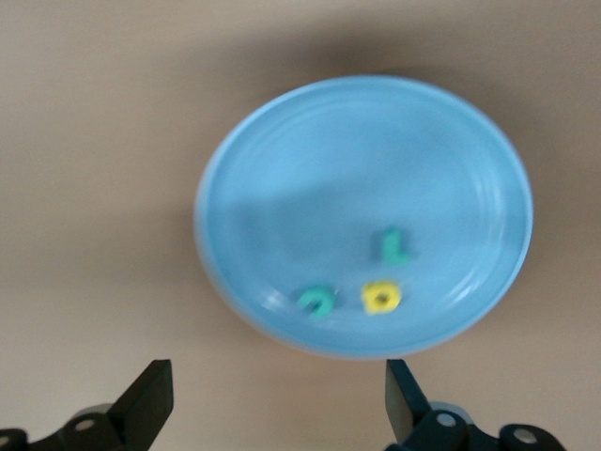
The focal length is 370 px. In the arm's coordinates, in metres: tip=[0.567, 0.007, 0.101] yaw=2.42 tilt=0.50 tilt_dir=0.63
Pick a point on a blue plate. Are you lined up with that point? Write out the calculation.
Blue plate: at (358, 185)
Spot straight below the gripper: (304, 244)
Gap right in the picture ≈ 0.033 m
Gap up in the picture ≈ 0.043 m
Picture right, in the arm's axes = (cos(yaw), sin(yaw)) = (cos(2.42), sin(2.42)) = (-0.751, 0.661)
Picture up, in the arm's axes = (-sin(yaw), cos(yaw)) = (-0.661, -0.751)
Move = gap right · picture right + gap up · picture up = 0.033 · (-0.751, 0.661) + 0.043 · (-0.661, -0.751) = (-0.053, -0.010) m
Target = tip + move = (0.567, 0.007) + (-0.053, -0.010) = (0.514, -0.003) m
Distance to move = √((-0.053)² + (-0.010)²) = 0.054 m
Lined up (within 0.02 m)? 0.054 ≥ 0.02, so no
